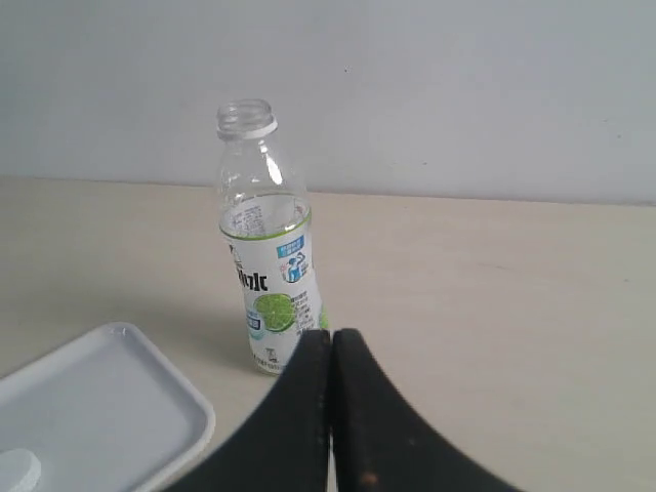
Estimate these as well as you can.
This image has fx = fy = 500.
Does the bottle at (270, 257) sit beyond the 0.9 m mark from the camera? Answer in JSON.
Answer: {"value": false}
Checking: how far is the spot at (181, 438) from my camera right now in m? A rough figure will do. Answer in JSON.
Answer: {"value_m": 0.40}
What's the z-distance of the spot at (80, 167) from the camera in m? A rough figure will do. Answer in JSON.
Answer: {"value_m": 0.84}
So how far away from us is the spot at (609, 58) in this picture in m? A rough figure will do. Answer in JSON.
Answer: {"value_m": 0.52}
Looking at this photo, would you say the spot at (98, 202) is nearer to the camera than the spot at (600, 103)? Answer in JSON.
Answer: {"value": false}
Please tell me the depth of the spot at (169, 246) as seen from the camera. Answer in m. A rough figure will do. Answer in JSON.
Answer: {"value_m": 0.64}
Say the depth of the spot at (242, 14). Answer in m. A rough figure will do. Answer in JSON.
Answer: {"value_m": 0.61}
